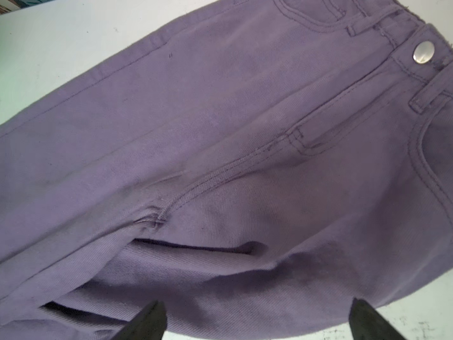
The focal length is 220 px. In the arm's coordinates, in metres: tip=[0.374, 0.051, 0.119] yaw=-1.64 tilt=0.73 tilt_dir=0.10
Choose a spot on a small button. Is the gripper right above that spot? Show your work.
Small button: at (426, 48)
Spot straight below the gripper: (272, 280)
Offset right in the picture ~ 0.144 m
Offset up in the picture ~ 0.185 m
Picture right, in the arm's axes = (cos(yaw), sin(yaw)) = (cos(-1.64), sin(-1.64)) = (-0.069, -0.998)
Picture up, in the arm's axes = (-sin(yaw), cos(yaw)) = (0.998, -0.069)
Move = offset right * picture right + offset up * picture up = 0.144 * (-0.069, -0.998) + 0.185 * (0.998, -0.069) = (0.175, -0.156) m
Goal = tip + move = (0.374, 0.051) + (0.175, -0.156) = (0.549, -0.105) m
Length of the move = sqrt(0.175**2 + (-0.156)**2) = 0.234 m
Lined up (within 0.02 m)? 0.234 >= 0.02, so no
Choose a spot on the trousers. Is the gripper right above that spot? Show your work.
Trousers: at (264, 170)
Spot straight below the gripper: (272, 280)
Offset right in the picture ~ -0.004 m
Offset up in the picture ~ 0.085 m
Picture right, in the arm's axes = (cos(yaw), sin(yaw)) = (cos(-1.64), sin(-1.64)) = (-0.069, -0.998)
Picture up, in the arm's axes = (-sin(yaw), cos(yaw)) = (0.998, -0.069)
Move = offset right * picture right + offset up * picture up = -0.004 * (-0.069, -0.998) + 0.085 * (0.998, -0.069) = (0.085, -0.002) m
Goal = tip + move = (0.374, 0.051) + (0.085, -0.002) = (0.459, 0.049) m
Length of the move = sqrt(0.085**2 + (-0.002)**2) = 0.085 m
Lined up (within 0.02 m)? 0.085 >= 0.02, so no
